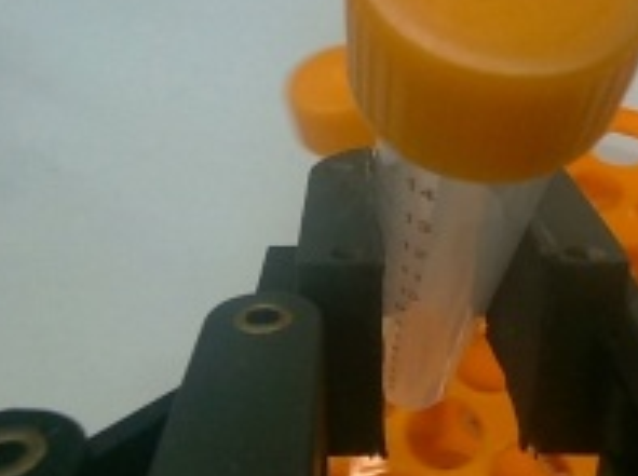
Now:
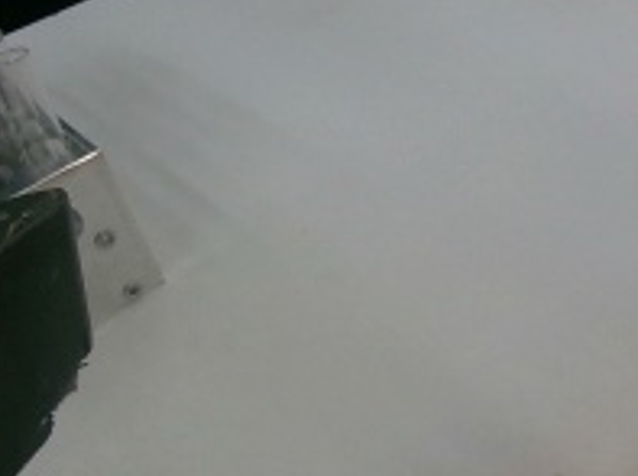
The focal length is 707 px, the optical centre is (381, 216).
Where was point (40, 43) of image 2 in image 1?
out of view
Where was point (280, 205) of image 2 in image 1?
[32, 148]
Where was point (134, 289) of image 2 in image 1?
out of view
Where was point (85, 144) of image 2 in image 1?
out of view
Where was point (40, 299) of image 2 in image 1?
on the gripper
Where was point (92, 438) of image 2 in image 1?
out of view
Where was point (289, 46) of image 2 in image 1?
out of view
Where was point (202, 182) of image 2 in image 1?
out of view
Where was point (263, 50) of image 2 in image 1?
out of view
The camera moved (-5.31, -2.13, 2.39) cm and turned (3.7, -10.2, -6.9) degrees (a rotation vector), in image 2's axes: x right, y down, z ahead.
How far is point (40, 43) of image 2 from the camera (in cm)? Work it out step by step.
Same point in image 1: out of view, so can't triangulate
Estimated depth ~ 51.9 cm
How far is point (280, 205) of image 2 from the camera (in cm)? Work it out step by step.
Same point in image 1: (32, 148)
Lens distortion: small
Corrected for the turn = (32, 148) rotated by (-3.7, 10.2, 6.9) degrees = (186, 166)
Shift in x = 186 - 280 = -94 px
Pixels from centre = 186 - 381 = -195 px
Depth = (focal length * move right - pixels from centre * move ahead) / shift = (707 * (-5.31) - (-195) * 2.39) / (-94) = (-3754.17 - (-466.05)) / (-94) = -3288.12 / (-94) = 35.0 cm
